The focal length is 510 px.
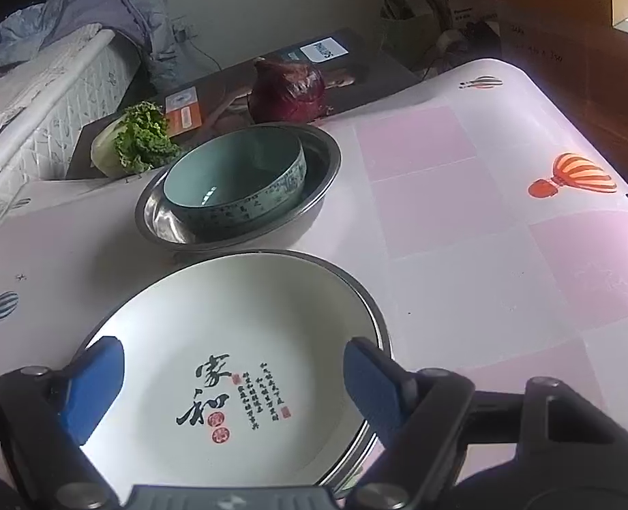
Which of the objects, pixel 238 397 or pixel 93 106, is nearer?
pixel 238 397

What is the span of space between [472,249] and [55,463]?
31.6 centimetres

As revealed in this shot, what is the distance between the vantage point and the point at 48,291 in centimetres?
42.6

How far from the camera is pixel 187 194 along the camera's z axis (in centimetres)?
41.0

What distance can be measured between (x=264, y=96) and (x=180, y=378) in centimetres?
40.9

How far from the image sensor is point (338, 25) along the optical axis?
177.7cm

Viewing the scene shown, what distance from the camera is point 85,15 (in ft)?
4.170

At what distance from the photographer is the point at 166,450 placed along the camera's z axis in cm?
26.1

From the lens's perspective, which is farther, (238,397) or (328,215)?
(328,215)

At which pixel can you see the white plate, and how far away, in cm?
(224, 356), 30.4 cm

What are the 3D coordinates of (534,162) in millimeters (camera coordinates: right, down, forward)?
(185, -73, 391)

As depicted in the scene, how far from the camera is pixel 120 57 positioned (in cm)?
145.7

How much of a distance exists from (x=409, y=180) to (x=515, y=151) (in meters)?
0.098

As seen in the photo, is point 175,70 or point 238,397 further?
point 175,70

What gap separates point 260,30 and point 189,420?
1758 millimetres

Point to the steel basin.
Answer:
[367, 441]

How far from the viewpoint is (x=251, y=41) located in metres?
1.787

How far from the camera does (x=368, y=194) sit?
41.5 centimetres

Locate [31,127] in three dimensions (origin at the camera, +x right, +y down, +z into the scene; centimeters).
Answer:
(-52.9, -24.1, 84.1)
